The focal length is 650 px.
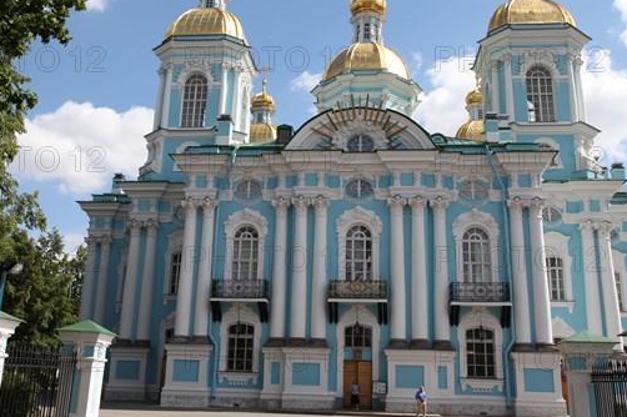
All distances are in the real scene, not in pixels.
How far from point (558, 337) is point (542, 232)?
3.74 m

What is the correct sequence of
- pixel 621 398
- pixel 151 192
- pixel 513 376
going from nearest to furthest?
pixel 621 398, pixel 513 376, pixel 151 192

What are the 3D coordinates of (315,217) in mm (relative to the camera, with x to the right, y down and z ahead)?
(65, 328, 22953)

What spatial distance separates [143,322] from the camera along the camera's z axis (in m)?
24.2

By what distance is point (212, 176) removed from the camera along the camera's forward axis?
78.0ft

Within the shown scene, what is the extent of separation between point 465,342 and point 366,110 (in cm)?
872

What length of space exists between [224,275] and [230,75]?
9.14m

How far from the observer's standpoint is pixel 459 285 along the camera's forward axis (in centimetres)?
2177

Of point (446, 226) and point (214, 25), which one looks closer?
point (446, 226)

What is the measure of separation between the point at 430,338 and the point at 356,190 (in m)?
5.72

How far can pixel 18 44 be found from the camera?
37.0ft

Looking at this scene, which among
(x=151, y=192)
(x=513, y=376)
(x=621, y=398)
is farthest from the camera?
(x=151, y=192)

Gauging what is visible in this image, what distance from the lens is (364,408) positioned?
21140 millimetres

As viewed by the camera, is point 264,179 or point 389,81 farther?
point 389,81

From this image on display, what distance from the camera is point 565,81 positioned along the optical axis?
2635cm

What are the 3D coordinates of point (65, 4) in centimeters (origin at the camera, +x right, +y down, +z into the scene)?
(-442, -364, 1149)

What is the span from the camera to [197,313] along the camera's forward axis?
2251cm

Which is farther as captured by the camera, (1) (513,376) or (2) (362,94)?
(2) (362,94)

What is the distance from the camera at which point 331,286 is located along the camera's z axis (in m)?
21.9

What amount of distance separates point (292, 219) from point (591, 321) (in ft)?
36.8

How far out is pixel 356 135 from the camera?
2365cm

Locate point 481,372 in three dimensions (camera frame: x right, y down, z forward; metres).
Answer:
(5.50, 5.38, 21.51)

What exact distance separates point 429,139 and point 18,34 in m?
14.9
